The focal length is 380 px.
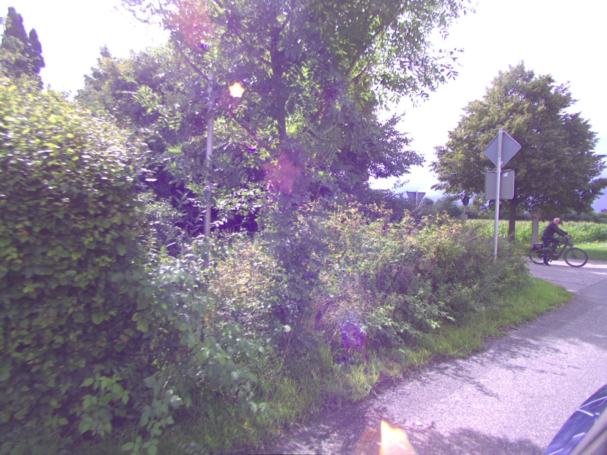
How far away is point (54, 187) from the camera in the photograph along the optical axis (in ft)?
7.15

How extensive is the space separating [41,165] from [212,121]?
1.64 metres

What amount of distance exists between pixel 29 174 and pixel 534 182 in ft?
72.0

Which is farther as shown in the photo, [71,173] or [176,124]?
[176,124]

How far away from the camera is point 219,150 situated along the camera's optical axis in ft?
11.5

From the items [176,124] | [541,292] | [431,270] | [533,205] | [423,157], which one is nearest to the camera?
[176,124]

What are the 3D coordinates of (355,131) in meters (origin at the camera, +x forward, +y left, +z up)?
(3.77, -0.51, 0.92)

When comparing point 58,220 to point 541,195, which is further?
point 541,195

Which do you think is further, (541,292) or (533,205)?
(533,205)

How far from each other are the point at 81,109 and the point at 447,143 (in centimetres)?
2284

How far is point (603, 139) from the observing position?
2212 cm

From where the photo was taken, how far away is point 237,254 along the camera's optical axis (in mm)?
3992

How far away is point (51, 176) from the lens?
2170 mm

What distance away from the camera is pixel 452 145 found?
74.6ft

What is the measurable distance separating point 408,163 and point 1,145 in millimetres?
11914

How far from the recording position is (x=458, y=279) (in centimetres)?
656

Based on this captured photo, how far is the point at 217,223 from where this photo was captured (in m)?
4.15

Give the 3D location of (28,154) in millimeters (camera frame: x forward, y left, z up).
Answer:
(2249, 1701, 433)

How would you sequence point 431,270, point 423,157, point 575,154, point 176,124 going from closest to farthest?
1. point 176,124
2. point 431,270
3. point 423,157
4. point 575,154

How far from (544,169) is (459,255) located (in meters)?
16.4

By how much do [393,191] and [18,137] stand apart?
870 cm

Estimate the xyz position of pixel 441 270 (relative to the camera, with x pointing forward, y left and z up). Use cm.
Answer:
(565, -203, -61)

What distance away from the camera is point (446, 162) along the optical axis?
22387mm
